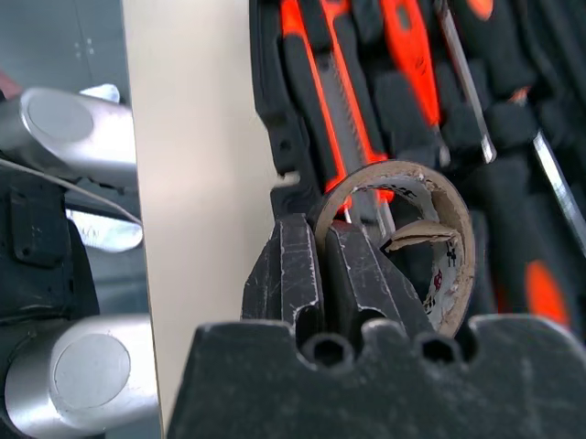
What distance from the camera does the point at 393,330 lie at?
64 mm

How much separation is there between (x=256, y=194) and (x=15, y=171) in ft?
0.820

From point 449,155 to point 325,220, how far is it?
8.8 cm

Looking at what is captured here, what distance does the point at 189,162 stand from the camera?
19.0 centimetres

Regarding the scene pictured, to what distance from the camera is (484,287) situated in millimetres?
134

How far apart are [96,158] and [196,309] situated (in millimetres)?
257

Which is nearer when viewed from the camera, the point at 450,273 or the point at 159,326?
the point at 450,273

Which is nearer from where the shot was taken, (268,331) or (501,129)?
(268,331)

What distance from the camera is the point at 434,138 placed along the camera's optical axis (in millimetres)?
161

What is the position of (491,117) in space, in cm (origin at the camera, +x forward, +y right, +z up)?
(16.2, 9.0, 4.4)

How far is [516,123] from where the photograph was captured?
16.0cm

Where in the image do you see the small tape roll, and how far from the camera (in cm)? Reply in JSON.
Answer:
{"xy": [403, 173], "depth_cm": 11.8}

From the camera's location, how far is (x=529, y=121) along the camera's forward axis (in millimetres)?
160

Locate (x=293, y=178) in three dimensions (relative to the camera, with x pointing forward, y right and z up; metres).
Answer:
(0.157, 0.001, 0.016)

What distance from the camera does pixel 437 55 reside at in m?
0.180

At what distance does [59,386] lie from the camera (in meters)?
0.258

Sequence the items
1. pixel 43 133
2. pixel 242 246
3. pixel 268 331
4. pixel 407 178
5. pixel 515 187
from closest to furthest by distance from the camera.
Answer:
pixel 268 331, pixel 407 178, pixel 515 187, pixel 242 246, pixel 43 133

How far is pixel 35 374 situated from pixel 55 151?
0.192 m
